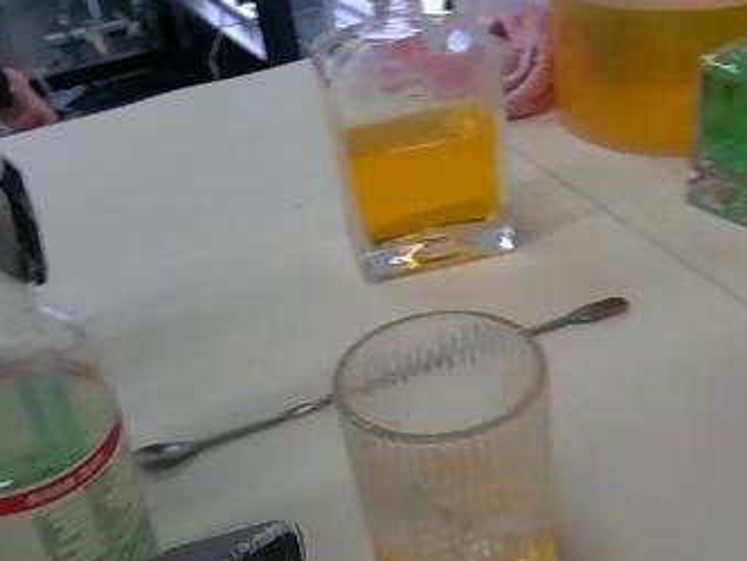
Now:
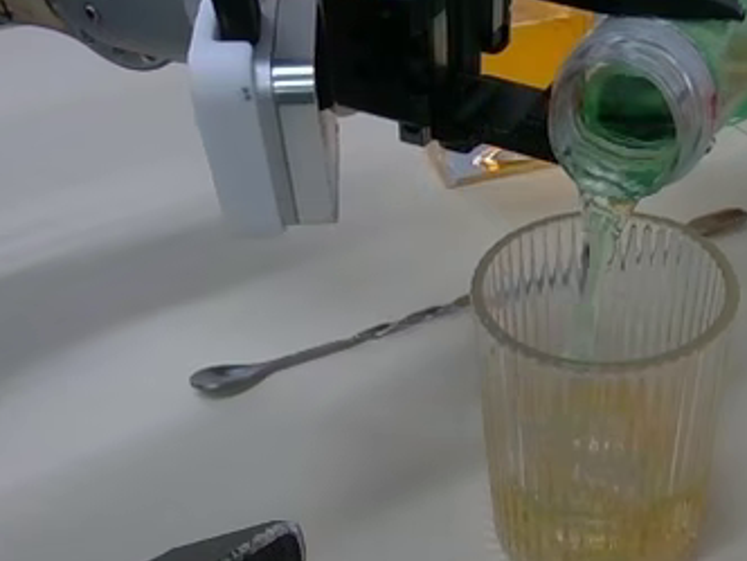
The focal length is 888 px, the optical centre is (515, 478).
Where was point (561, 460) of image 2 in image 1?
[421, 518]
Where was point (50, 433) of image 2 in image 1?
hidden
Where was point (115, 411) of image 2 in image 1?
hidden
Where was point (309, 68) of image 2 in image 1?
moved
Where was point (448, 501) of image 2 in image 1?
[346, 557]
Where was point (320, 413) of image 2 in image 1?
[241, 484]
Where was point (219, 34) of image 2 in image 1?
moved
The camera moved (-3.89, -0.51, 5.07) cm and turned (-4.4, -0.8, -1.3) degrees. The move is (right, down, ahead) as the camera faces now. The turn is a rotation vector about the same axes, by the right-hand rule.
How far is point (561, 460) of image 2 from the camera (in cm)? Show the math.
Same point in image 1: (421, 518)
Lens distortion: small
Without the rotation = (421, 518) rotated by (4.4, 0.8, 1.3) degrees = (433, 448)
Parallax in x = 433 − 561 = -128 px
Pixels from centre = 433 − 515 = -82 px
Depth = (focal length × move right − pixels from centre × move ahead) / parallax = (888 × (-3.89) − (-82) × 5.07) / (-128) = (-3454.32 − (-415.74)) / (-128) = -3038.58 / (-128) = 23.7 cm
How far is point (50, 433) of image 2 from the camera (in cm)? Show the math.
Same point in image 1: hidden, so can't triangulate
Depth ≈ 32.5 cm
